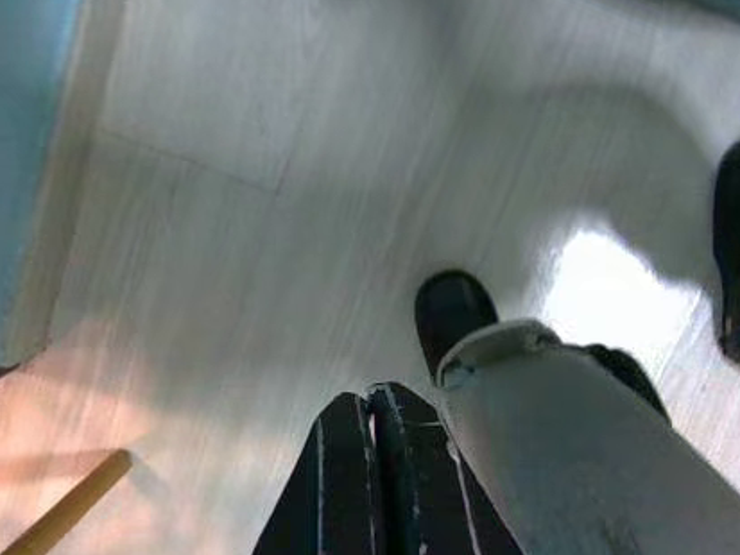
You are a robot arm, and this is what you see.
Question: In this picture, how far from the camera is the spot at x=452, y=54? In millimetres, please. No need to be exact.
Answer: about 606 millimetres

Question: In three-dimensional space, how far apart are the spot at x=189, y=432 and the spot at x=513, y=267? In millimetres, please. No need to be exact.
Answer: about 326 millimetres

Question: how far is the spot at x=452, y=54 from the spot at x=475, y=34 in real life
In millimetres, please. No need to be exact.
Answer: about 23 millimetres

Question: farther from camera: the spot at x=189, y=432 or the spot at x=335, y=527?
Answer: the spot at x=189, y=432

Question: Measure the spot at x=335, y=527 to the spot at x=246, y=262, straight line. In millimetres, please. No need to be exact.
Answer: about 576 millimetres

Question: what is distance of the spot at x=475, y=34 to the camera
In millimetres, please. No need to be exact.
Answer: about 601 millimetres

Question: Please report the distance between the lens and the spot at x=217, y=276. In millimetres, please. No need to be exact.
Answer: about 641 millimetres

